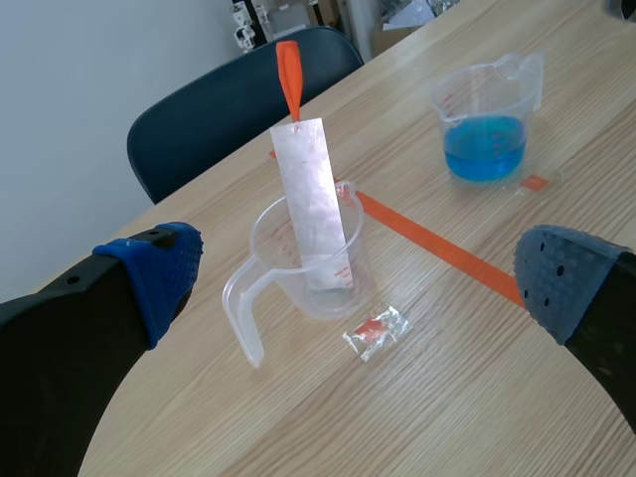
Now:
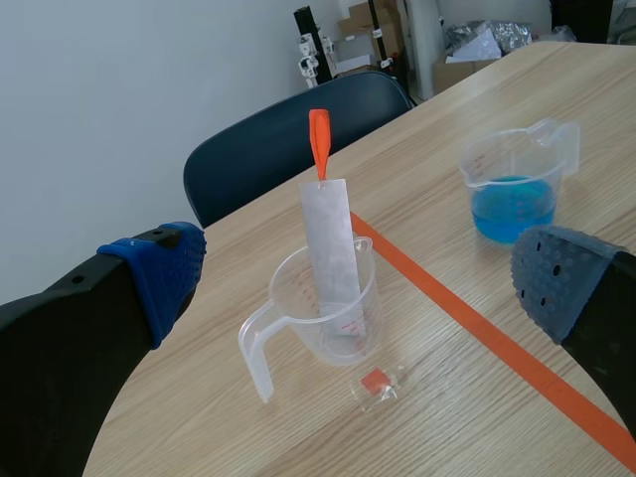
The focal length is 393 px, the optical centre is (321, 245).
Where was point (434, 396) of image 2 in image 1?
[434, 334]
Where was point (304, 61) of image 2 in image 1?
[240, 31]
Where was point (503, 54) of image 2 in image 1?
[437, 18]
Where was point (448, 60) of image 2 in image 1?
[385, 27]
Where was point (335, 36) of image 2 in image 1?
[268, 5]
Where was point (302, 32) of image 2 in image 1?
[235, 2]
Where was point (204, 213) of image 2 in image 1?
[154, 187]
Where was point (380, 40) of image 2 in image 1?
[316, 7]
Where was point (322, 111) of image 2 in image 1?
[290, 44]
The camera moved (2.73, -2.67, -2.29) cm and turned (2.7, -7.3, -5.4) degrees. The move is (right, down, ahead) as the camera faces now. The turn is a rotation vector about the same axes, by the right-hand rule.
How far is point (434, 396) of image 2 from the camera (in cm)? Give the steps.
In image 1: (434, 334)
Lens distortion: small
Corrected for the turn = (434, 334) rotated by (-2.7, 7.3, 5.4) degrees = (482, 372)
Shift in x = 482 - 434 = 48 px
Pixels from centre = 482 - 321 = 161 px
Depth = (focal length × move right - pixels from centre × move ahead) / shift = (393 × 2.73 - 161 × (-2.29)) / 48 = (1072.89 - (-368.69)) / 48 = 1441.58 / 48 = 30.0 cm
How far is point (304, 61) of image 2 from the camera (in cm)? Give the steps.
In image 1: (240, 31)
Lens distortion: small
Corrected for the turn = (240, 31) rotated by (-2.7, 7.3, 5.4) degrees = (311, 53)
Shift in y = 53 - 61 = -8 px, too small to triangulate
Depth ≈ 172.9 cm
